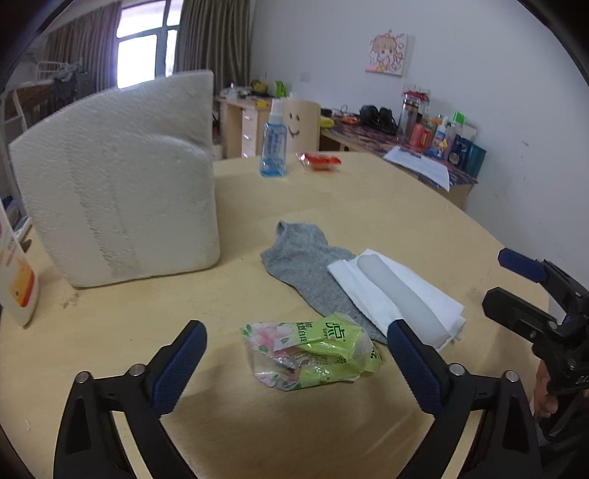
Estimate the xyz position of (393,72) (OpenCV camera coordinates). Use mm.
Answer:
(557, -1045, 881)

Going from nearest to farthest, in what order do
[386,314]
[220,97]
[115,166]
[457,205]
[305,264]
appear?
[115,166]
[386,314]
[305,264]
[457,205]
[220,97]

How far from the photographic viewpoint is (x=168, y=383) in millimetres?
66

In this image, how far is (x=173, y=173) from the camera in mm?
126

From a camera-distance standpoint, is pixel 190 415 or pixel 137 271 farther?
pixel 137 271

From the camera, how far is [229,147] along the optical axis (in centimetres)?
216.6

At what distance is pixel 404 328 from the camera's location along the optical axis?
97 mm

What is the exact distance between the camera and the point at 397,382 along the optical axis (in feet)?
0.438

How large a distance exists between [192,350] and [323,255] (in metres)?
0.149

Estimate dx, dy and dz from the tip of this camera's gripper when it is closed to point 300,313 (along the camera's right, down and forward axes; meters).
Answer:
(0.004, 0.010, 0.042)

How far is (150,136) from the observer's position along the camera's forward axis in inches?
4.02

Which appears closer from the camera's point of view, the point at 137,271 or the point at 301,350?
the point at 301,350

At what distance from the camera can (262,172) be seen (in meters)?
0.351

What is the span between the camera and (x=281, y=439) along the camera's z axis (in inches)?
4.00

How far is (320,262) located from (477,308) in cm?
19.1

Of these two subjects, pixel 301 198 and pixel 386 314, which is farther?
pixel 301 198

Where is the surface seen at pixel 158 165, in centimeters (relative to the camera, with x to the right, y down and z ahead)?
(-8.8, -5.8, 11.7)

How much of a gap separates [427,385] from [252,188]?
1.036ft

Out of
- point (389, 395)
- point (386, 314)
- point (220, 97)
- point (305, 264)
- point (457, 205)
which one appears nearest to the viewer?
point (389, 395)

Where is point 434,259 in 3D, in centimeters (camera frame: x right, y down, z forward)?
(17.4, 0.3, 24.5)

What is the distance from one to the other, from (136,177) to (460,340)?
292mm

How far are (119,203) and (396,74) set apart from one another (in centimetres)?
142.2

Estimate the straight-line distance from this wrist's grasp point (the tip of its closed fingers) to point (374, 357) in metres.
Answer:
0.068

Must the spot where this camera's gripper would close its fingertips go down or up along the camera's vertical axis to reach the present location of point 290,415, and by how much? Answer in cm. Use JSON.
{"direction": "down", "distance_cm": 6.2}

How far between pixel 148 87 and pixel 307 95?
6.656ft

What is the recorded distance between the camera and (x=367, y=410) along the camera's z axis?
0.118 meters

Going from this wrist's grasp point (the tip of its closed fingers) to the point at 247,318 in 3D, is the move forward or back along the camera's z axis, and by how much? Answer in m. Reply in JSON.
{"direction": "forward", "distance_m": 0.033}
